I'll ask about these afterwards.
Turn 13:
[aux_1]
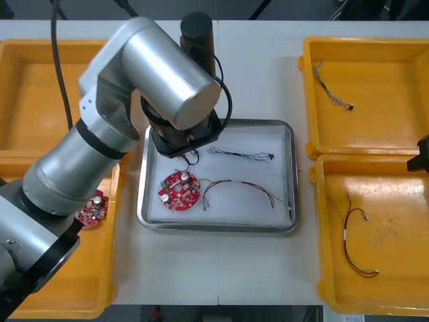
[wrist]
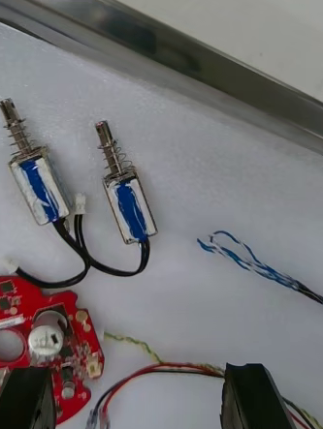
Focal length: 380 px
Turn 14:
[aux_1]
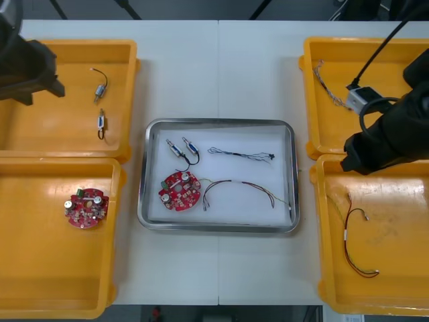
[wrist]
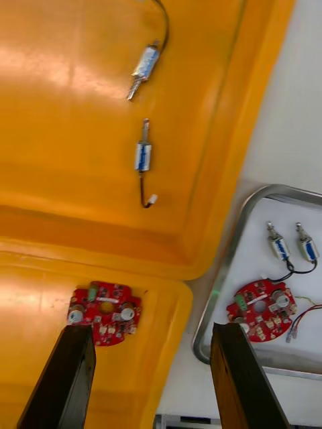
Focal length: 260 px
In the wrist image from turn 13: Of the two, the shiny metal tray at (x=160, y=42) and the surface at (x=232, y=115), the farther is the surface at (x=232, y=115).
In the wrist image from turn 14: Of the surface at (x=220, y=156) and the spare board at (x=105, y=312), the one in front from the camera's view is the surface at (x=220, y=156).
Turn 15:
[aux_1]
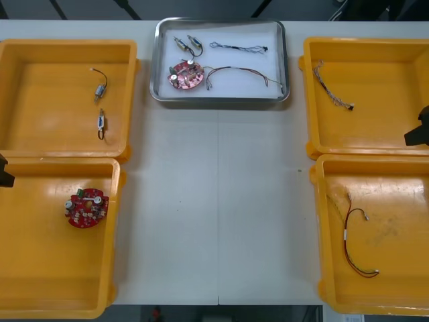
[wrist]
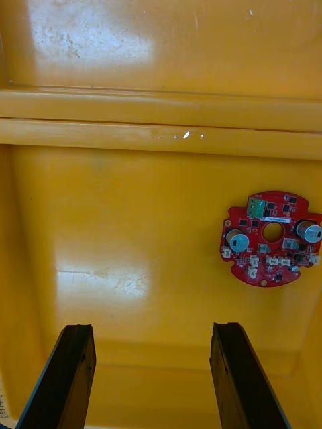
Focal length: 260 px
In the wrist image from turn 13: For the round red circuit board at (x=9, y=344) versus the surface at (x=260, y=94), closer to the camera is the surface at (x=260, y=94).
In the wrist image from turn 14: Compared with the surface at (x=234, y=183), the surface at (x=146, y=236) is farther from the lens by 2.6 inches.
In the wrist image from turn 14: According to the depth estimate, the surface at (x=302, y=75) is 11.0 inches from the camera.
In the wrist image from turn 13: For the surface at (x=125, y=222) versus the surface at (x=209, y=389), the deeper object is the surface at (x=209, y=389).
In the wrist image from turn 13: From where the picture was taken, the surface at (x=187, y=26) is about 6.1 inches away.
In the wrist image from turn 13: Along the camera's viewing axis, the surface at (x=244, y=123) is 6.7 inches out.
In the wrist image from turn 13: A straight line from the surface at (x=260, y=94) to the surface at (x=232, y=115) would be 1.2 inches long.
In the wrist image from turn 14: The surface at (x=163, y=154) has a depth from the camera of 11.5 inches.
